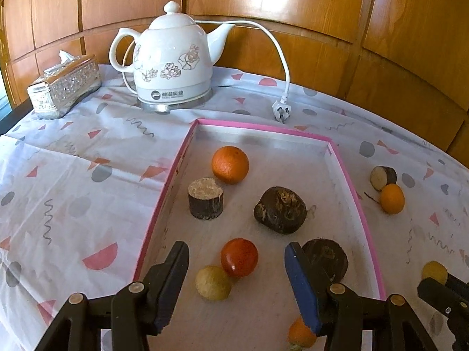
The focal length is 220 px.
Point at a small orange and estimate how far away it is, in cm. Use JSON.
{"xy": [230, 164], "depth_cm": 21.0}
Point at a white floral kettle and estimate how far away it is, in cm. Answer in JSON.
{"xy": [174, 55], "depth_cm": 27.8}
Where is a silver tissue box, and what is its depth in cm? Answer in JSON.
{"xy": [65, 83], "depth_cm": 31.3}
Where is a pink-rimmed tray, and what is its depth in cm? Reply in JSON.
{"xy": [226, 349], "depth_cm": 12.1}
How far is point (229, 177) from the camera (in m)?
0.215
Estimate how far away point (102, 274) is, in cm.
14.8
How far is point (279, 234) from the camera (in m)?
0.194
